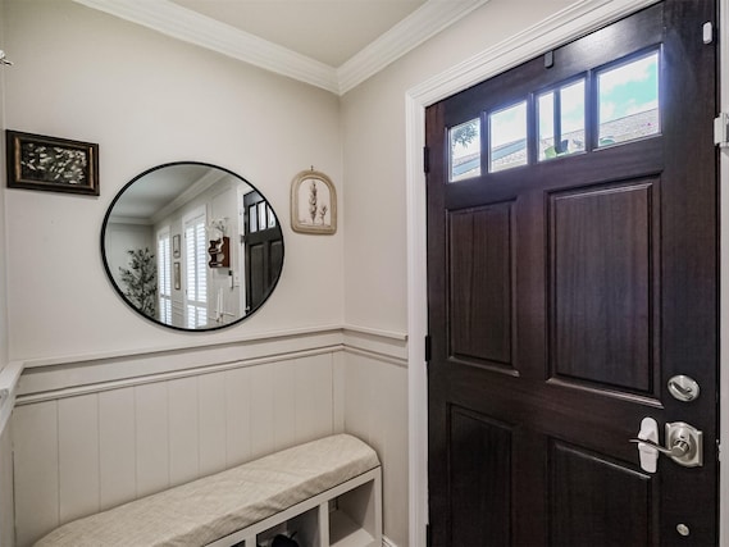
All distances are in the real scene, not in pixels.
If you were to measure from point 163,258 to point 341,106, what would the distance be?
4.11ft

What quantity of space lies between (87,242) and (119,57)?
76cm

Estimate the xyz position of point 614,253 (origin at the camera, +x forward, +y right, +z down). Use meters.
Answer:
(1.05, 0.72, -0.06)

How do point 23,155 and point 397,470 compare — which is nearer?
point 23,155

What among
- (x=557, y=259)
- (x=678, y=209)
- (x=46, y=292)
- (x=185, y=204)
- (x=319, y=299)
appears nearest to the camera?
(x=678, y=209)

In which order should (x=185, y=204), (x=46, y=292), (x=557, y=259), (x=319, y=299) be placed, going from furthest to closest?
(x=319, y=299), (x=185, y=204), (x=46, y=292), (x=557, y=259)

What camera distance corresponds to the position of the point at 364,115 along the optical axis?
1.97 m

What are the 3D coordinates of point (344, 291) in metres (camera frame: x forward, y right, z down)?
(2.16, -0.11, 0.10)

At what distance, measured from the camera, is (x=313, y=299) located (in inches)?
81.2

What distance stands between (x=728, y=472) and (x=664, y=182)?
0.72 meters

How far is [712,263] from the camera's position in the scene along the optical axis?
0.88 meters

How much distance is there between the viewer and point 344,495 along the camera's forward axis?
208cm

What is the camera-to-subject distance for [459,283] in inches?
59.3

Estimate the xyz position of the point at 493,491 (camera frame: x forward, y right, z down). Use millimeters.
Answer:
(1386, 487, 818)

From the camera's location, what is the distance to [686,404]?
0.92 metres

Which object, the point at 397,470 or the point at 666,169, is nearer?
the point at 666,169

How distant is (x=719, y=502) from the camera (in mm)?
874

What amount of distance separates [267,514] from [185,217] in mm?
1298

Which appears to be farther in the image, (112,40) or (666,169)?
(112,40)

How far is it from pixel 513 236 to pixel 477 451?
2.78ft

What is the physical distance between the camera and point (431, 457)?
1640 millimetres

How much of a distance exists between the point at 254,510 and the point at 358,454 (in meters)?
0.54

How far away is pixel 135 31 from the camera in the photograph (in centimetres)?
158
